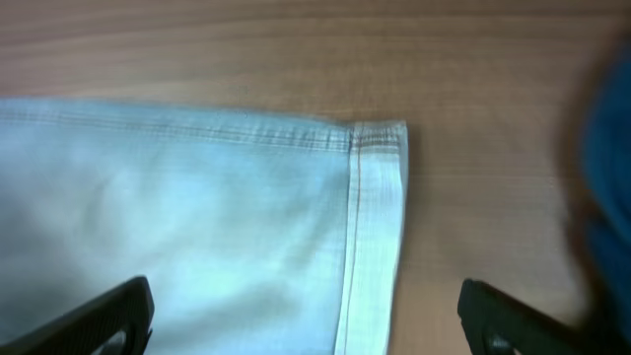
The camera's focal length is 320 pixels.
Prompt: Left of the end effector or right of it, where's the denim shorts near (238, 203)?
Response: left

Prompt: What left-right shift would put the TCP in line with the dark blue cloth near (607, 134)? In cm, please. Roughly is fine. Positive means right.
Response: 16

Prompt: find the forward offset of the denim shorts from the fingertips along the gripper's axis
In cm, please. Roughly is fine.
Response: 14

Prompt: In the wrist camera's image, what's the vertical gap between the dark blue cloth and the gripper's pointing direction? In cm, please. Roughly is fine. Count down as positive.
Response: -2

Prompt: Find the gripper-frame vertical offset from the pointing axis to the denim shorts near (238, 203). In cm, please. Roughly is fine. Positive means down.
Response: 5

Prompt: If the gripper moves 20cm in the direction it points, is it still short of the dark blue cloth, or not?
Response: no

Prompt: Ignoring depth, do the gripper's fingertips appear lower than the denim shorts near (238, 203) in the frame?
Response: yes

